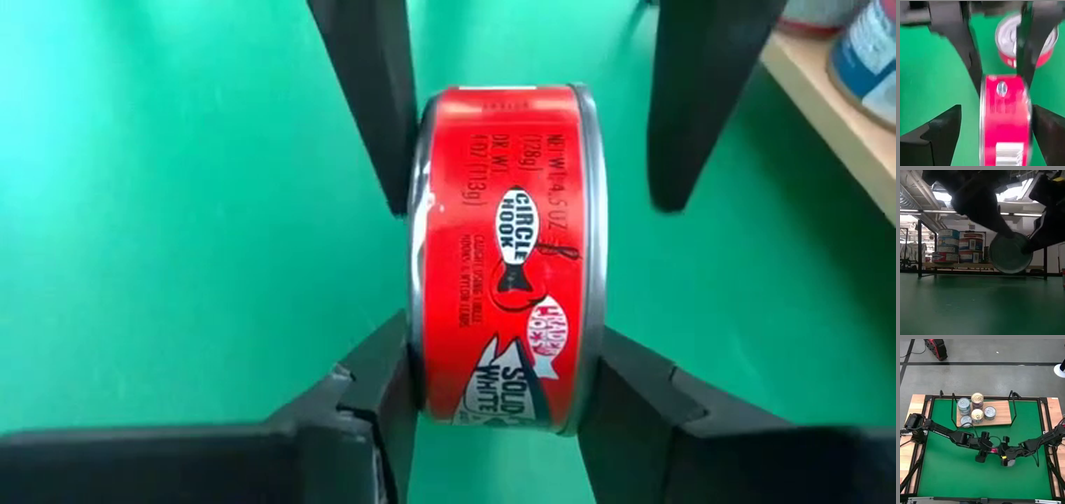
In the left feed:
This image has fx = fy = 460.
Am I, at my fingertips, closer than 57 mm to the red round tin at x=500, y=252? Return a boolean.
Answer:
true
